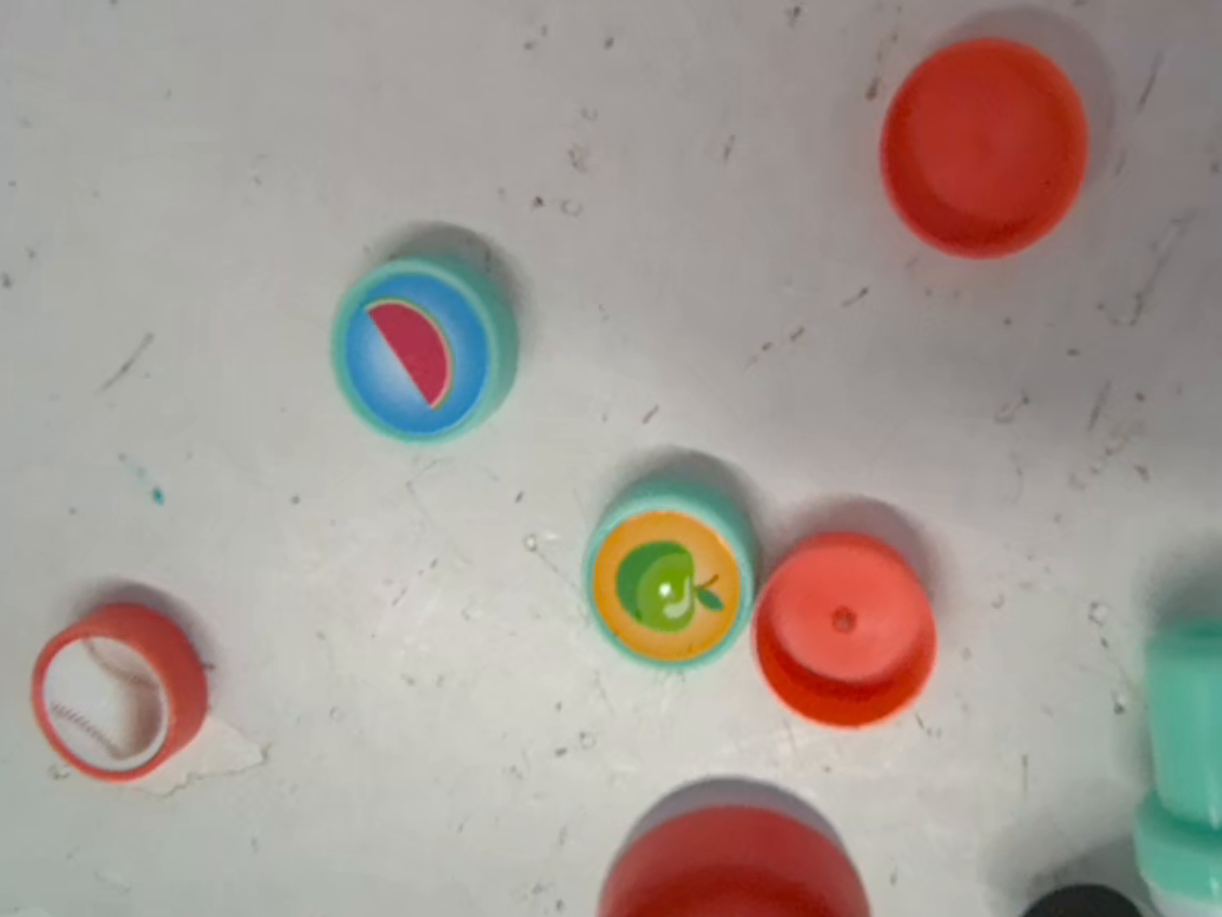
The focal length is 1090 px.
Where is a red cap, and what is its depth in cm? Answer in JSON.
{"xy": [985, 133], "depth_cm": 14.6}
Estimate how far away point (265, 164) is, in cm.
16.4
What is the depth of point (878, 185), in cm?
15.3
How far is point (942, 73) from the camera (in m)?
0.14
